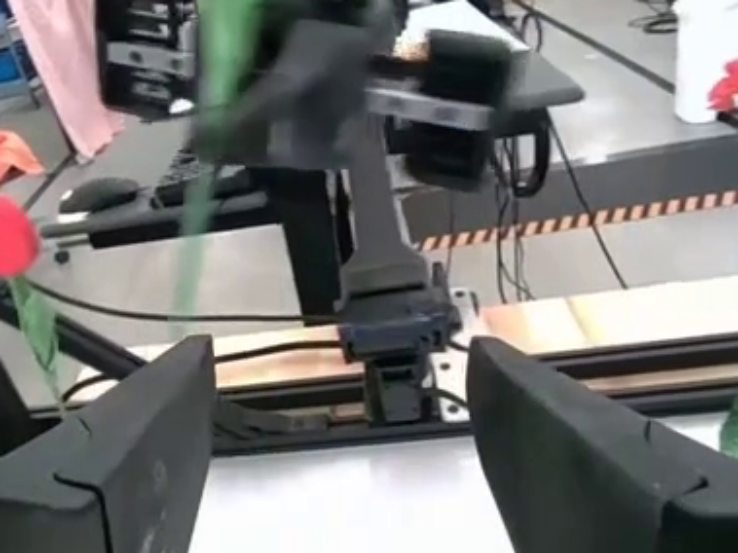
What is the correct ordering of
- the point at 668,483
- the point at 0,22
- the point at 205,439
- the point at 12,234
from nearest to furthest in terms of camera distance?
the point at 668,483
the point at 205,439
the point at 12,234
the point at 0,22

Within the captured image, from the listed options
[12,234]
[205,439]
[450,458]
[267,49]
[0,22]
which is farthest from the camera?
[0,22]

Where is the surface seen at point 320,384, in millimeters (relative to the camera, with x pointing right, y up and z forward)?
(-48, -102, 597)

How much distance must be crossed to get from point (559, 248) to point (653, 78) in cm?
189.6

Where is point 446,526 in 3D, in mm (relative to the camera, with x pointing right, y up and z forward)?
(56, -186, 482)

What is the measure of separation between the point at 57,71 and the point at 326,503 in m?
3.935

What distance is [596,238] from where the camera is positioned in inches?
93.73

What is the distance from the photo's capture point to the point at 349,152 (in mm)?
253

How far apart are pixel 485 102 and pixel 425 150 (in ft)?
0.102

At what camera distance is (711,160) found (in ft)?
9.081

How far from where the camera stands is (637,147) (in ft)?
9.776

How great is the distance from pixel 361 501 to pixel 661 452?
466 mm

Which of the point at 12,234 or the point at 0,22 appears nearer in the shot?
the point at 12,234

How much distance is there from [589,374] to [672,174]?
2422 millimetres

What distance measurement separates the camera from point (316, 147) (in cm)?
24.0

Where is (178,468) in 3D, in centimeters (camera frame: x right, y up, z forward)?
(-2.5, -2.5, 8.0)

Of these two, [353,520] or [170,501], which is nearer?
[170,501]

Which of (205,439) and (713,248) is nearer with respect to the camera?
(205,439)

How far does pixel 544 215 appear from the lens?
2549 millimetres

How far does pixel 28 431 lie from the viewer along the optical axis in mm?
548

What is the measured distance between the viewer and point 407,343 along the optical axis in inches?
19.55

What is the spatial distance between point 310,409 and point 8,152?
2.677 metres

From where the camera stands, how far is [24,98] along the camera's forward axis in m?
4.401
